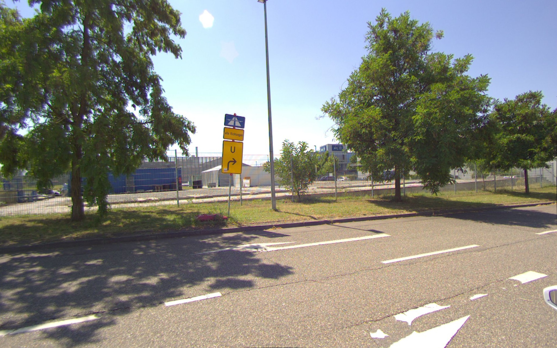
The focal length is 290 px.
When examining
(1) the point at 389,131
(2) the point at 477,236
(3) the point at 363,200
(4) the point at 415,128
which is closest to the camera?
(2) the point at 477,236

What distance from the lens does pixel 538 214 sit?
36.4 ft

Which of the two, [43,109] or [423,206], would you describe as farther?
[423,206]

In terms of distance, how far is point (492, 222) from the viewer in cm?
919

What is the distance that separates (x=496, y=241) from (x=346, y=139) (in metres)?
7.32

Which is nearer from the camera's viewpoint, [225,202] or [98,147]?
[98,147]

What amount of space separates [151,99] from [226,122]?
1.95m

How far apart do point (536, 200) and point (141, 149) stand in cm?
1963

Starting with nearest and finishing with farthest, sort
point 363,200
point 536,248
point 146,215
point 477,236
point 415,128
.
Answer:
point 536,248 < point 477,236 < point 146,215 < point 415,128 < point 363,200

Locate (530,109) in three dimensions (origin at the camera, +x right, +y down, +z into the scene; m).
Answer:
(16.10, -4.13, 18.43)

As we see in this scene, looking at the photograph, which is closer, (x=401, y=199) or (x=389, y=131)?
(x=389, y=131)

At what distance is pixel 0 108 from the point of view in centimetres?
726

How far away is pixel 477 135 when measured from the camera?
1316 centimetres

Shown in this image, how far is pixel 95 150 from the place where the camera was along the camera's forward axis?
6.37 metres

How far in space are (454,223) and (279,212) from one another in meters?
5.49

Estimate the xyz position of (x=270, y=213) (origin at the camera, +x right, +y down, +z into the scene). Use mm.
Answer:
(-334, 1163, 9384)

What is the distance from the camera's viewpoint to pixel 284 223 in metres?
8.15

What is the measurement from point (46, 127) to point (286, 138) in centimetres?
1001

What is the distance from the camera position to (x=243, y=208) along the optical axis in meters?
10.3

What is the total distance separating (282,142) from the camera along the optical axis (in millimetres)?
14528

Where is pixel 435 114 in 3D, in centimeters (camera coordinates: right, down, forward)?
(595, -229, 1095)

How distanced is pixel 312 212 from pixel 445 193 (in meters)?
11.7

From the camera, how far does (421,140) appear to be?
11.6 metres
